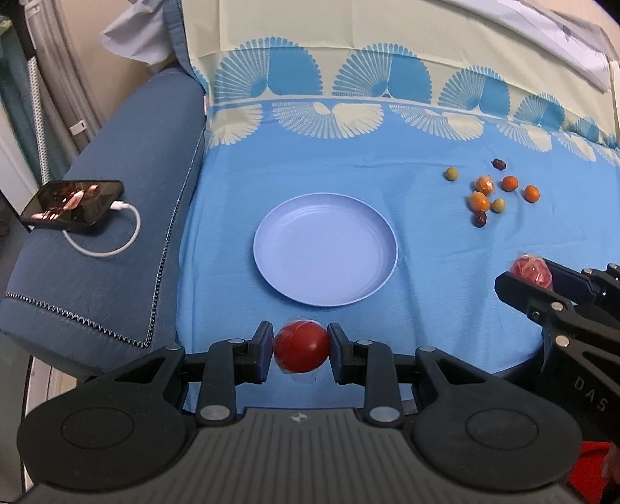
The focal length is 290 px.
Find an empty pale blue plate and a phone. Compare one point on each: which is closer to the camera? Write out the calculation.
Empty pale blue plate: at (326, 248), depth ≈ 41.2 cm
Phone: at (74, 206), depth ≈ 25.3 cm
Comparison: 25.3 < 41.2
Closer: phone
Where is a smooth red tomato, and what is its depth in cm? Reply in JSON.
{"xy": [301, 351], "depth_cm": 12.7}
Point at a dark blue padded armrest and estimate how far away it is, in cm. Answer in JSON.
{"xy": [158, 164], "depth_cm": 38.0}
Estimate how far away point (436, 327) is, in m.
0.331
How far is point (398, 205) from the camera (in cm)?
46.2
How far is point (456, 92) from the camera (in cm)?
62.5
